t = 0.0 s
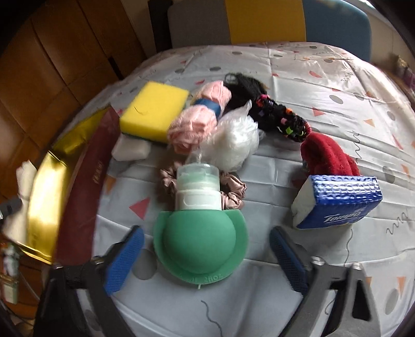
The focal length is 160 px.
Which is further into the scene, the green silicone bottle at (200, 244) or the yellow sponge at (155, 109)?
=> the yellow sponge
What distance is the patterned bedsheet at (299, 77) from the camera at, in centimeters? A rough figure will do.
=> approximately 28 centimeters
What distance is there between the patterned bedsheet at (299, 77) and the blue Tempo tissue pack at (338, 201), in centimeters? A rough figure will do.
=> approximately 33 centimeters
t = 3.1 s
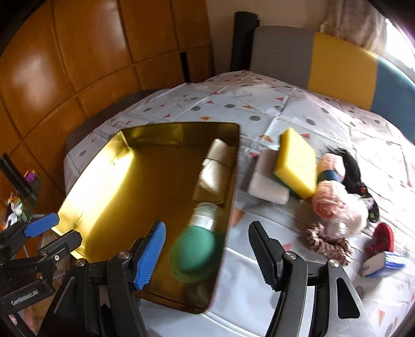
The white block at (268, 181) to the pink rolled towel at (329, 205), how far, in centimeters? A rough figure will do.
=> approximately 9 centimeters
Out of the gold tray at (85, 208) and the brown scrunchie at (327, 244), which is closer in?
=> the brown scrunchie
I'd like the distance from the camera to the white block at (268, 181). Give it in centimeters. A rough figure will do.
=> approximately 21 centimeters
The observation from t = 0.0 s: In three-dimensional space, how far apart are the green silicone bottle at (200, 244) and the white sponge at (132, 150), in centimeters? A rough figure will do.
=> approximately 15 centimeters
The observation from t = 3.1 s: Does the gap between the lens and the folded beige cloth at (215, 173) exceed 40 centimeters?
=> no
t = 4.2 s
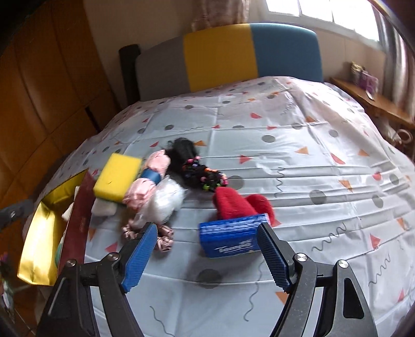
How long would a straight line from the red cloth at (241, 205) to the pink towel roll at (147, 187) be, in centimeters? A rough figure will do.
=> approximately 14 centimeters
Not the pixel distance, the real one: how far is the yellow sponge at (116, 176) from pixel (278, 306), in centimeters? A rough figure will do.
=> approximately 31 centimeters
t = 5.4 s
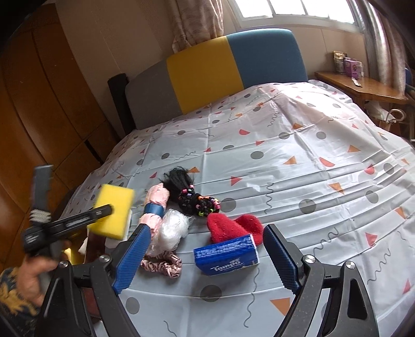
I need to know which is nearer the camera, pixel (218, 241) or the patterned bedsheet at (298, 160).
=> pixel (218, 241)
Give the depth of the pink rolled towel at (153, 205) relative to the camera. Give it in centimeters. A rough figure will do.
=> approximately 29 centimeters
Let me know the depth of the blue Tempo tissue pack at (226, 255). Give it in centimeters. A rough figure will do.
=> approximately 16 centimeters
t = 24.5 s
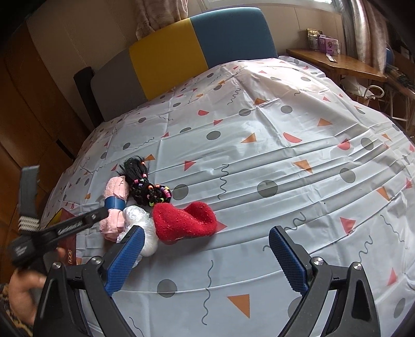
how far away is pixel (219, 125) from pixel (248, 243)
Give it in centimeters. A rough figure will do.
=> approximately 26 centimeters
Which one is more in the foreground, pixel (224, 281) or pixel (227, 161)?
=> pixel (224, 281)
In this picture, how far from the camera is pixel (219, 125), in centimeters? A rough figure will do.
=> approximately 35 centimeters
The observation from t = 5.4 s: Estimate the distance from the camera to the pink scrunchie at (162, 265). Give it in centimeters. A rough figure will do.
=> approximately 20 centimeters
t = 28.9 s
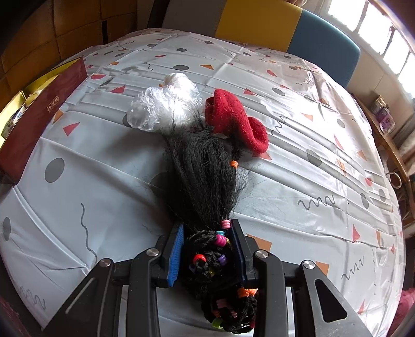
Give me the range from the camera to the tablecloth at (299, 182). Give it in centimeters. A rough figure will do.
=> approximately 16 centimeters
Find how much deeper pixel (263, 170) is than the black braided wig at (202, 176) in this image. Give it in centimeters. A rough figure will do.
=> approximately 5 centimeters
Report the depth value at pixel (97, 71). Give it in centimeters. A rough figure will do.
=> approximately 24 centimeters
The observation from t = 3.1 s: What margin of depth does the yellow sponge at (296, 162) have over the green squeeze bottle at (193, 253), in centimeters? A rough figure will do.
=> approximately 6 centimeters
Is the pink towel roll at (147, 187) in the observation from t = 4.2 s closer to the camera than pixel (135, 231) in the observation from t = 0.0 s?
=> no
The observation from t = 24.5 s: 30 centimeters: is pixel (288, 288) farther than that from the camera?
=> no
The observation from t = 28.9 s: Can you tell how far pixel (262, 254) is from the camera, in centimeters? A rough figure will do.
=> approximately 7 centimeters
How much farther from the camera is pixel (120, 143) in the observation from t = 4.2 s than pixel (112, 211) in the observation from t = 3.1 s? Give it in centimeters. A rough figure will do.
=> 24 centimeters
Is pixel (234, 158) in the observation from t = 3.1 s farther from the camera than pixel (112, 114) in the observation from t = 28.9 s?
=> yes
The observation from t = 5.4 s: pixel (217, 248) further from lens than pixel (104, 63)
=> no
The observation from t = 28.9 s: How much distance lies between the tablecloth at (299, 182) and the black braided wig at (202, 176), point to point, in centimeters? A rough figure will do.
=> approximately 12 centimeters
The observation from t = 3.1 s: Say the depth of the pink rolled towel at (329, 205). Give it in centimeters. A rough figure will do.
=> approximately 16 centimeters
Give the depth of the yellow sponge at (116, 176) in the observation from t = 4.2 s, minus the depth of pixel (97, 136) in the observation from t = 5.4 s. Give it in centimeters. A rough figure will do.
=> -91 centimeters
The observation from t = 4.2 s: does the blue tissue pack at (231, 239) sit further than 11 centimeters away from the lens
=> yes
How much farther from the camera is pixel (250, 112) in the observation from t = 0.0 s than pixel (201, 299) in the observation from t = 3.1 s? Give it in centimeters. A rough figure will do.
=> 6 centimeters
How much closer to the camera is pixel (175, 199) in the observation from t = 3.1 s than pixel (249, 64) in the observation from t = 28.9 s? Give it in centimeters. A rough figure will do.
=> 13 centimeters
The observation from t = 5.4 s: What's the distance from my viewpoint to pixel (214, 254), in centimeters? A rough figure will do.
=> approximately 16 centimeters
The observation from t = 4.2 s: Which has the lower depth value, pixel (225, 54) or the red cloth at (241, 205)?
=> the red cloth at (241, 205)
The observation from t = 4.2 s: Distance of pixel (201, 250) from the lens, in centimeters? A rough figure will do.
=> approximately 19 centimeters
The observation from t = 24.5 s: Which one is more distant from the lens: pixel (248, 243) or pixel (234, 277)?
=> pixel (248, 243)
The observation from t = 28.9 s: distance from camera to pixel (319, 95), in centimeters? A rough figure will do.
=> approximately 32 centimeters
